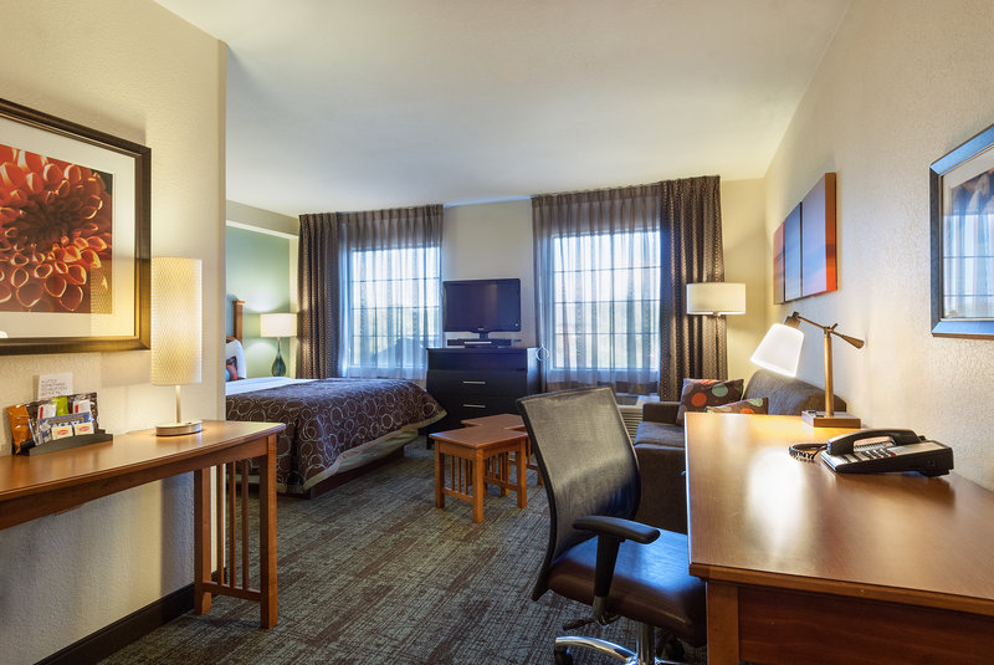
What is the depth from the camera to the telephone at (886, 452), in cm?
127.2
